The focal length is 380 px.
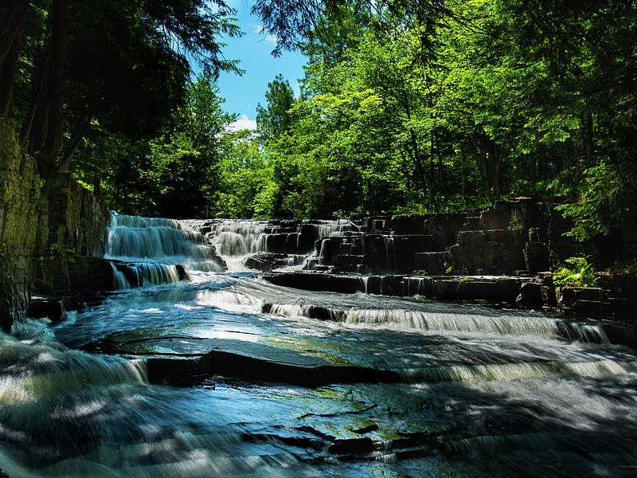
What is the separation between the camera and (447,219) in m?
15.0

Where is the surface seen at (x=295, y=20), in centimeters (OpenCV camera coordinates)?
(-35, -325, 556)

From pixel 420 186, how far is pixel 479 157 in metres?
4.14

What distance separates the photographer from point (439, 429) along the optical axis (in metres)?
3.70

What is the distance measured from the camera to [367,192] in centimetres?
2662

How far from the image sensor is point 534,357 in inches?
250

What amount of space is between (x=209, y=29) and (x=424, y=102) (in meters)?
13.1

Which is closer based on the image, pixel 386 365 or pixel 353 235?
pixel 386 365

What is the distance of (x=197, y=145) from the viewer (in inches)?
1092

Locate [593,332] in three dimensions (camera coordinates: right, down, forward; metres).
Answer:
(5.45, 1.86, 7.68)

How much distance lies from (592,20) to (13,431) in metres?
8.00

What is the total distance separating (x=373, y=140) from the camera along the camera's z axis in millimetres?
19837

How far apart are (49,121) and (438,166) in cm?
1864

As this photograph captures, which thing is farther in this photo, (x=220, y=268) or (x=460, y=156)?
(x=460, y=156)

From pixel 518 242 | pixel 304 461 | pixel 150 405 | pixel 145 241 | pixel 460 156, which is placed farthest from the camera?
pixel 460 156

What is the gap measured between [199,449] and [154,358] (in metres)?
2.00

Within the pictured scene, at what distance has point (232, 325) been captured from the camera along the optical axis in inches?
300

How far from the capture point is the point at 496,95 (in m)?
12.1

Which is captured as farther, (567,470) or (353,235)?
(353,235)

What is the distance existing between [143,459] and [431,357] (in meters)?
4.44

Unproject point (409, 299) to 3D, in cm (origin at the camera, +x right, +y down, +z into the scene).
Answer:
(279, 187, 1164)

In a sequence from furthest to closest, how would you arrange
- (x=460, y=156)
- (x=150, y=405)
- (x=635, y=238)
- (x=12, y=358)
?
(x=460, y=156)
(x=635, y=238)
(x=12, y=358)
(x=150, y=405)

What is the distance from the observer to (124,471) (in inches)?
108
